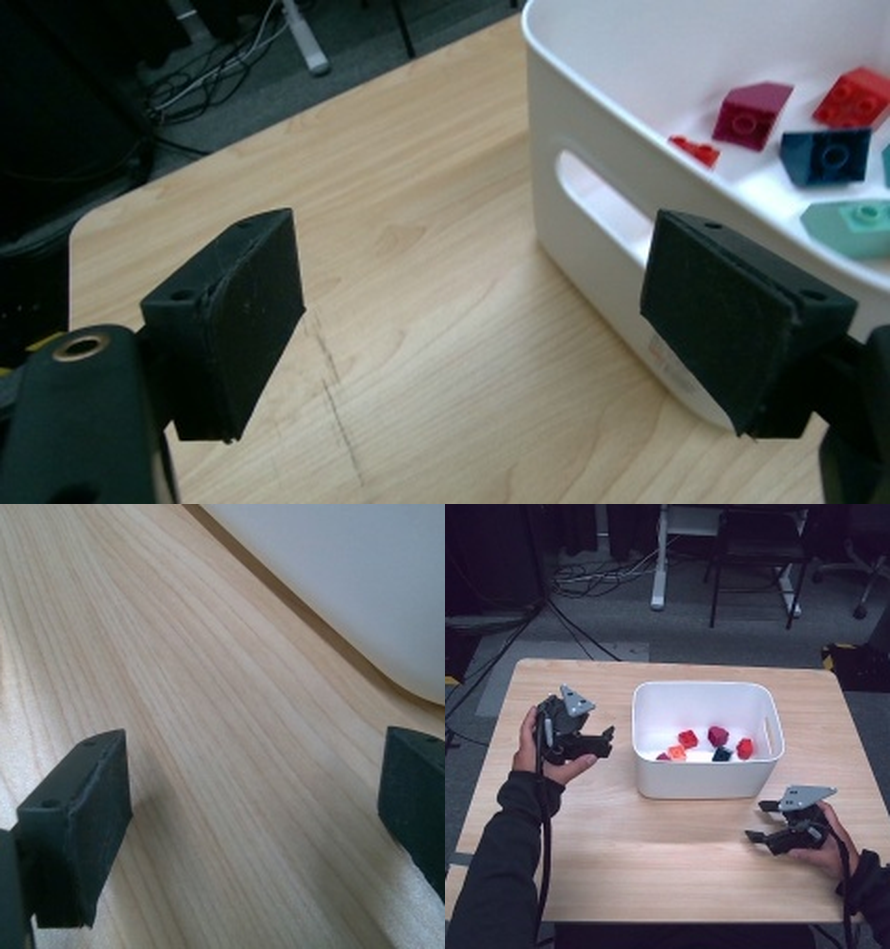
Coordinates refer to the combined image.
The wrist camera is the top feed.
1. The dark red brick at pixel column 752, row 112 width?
3.2 centimetres
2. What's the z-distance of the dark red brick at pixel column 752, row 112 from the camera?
28.2 centimetres
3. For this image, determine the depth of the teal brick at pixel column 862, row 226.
23.0 centimetres
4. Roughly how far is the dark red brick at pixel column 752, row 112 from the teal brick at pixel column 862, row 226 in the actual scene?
9.3 centimetres
